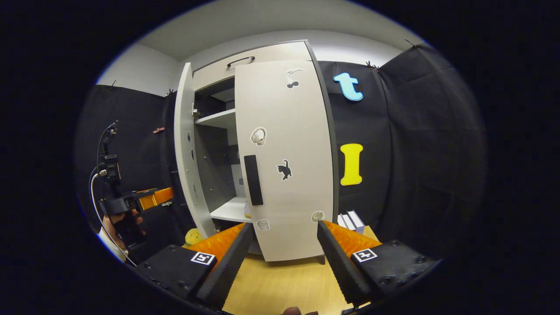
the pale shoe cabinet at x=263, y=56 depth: 39.6 cm.
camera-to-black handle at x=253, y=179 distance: 37.0 cm.
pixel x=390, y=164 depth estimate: 88.2 cm.
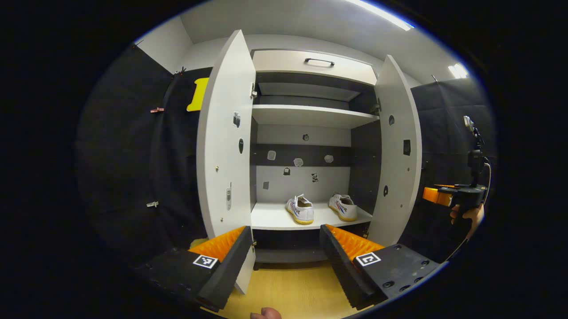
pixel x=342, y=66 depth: 42.4 cm.
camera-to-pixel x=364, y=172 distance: 56.6 cm.
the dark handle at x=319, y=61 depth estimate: 42.1 cm.
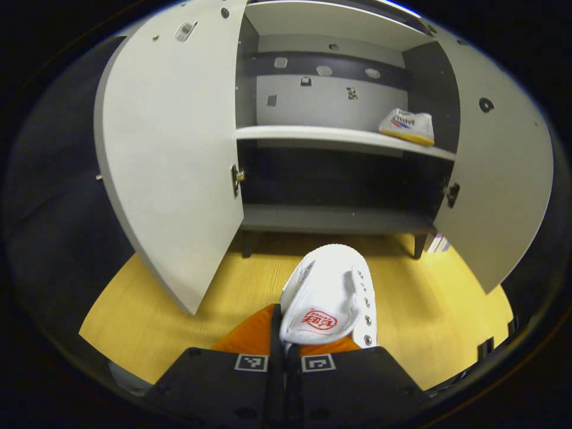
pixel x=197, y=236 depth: 21.5 cm.
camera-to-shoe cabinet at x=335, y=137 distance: 29.3 cm.
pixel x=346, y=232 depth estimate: 36.9 cm.
